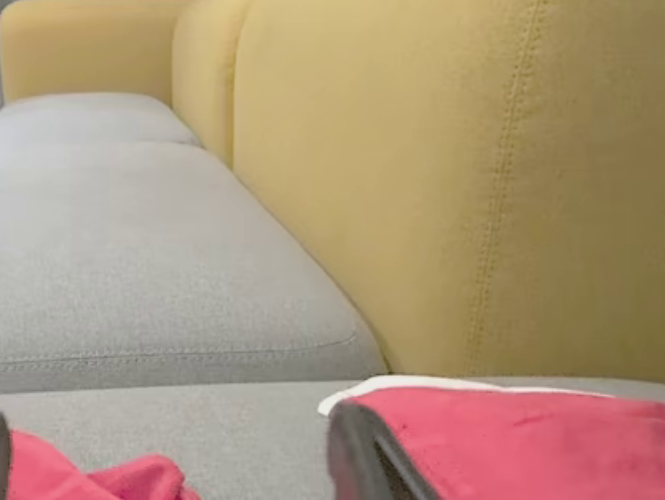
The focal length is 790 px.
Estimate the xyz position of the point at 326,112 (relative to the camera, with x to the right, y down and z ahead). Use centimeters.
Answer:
(-1.2, -15.5, 96.1)

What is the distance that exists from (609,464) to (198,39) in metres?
1.840

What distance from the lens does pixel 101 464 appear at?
35.0 centimetres

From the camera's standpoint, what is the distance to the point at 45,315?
62.7 cm

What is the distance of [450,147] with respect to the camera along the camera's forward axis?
65.2 cm

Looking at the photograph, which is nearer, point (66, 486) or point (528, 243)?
point (66, 486)

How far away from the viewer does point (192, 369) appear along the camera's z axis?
0.615 meters

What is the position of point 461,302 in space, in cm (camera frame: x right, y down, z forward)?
(9.8, 4.3, 65.1)

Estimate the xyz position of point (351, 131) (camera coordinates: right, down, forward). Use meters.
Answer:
(0.016, -0.120, 0.872)

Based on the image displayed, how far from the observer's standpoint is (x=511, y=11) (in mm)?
614

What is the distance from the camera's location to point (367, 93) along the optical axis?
0.828m

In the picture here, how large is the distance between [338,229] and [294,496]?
0.570m

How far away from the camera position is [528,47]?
605mm

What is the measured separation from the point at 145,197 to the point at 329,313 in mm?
413

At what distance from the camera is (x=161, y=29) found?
2.669 metres

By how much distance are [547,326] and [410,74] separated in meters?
0.244

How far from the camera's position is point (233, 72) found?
1.660m

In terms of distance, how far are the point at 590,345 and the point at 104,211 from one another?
556 millimetres

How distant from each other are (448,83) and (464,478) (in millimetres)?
399
